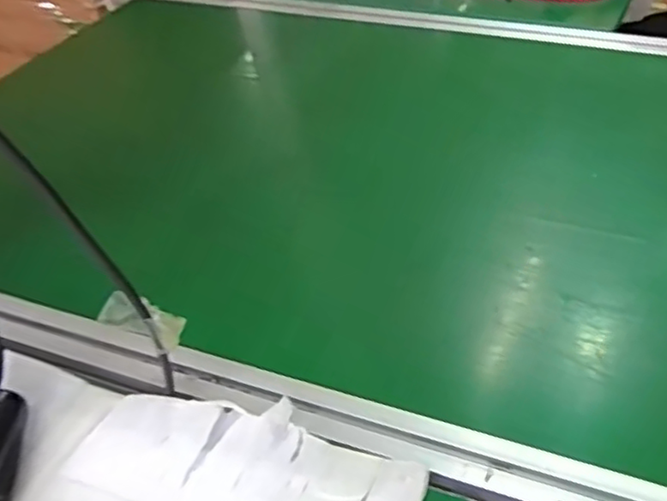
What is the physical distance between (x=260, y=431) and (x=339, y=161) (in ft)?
2.927

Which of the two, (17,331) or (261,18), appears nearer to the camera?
(17,331)

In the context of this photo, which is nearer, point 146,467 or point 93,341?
point 146,467

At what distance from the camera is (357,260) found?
4.410 ft

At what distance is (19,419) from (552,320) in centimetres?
120.8

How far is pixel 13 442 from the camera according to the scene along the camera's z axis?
470 millimetres

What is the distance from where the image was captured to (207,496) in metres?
0.420

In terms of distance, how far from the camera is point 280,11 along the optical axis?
113.3 cm

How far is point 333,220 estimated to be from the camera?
1312 millimetres

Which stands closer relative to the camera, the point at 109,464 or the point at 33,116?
the point at 109,464

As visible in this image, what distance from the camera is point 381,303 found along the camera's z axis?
1.383 metres

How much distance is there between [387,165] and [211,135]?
32.2 cm

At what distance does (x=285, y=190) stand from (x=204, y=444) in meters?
0.861

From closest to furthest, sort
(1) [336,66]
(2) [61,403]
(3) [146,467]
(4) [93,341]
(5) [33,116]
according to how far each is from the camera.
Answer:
1. (3) [146,467]
2. (2) [61,403]
3. (4) [93,341]
4. (5) [33,116]
5. (1) [336,66]

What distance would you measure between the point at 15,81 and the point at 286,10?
1.330 feet

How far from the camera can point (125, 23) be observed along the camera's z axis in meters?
1.111

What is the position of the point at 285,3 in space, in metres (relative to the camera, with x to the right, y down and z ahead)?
(-0.064, -0.382, 1.129)

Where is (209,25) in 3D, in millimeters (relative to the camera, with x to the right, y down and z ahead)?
(-183, -347, 1153)

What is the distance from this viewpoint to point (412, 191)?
130.7 cm

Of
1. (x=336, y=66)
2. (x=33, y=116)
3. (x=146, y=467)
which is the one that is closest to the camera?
(x=146, y=467)

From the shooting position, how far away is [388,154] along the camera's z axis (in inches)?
50.27

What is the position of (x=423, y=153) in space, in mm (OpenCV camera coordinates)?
(180, -180, 1271)

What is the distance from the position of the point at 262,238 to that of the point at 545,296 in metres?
0.639
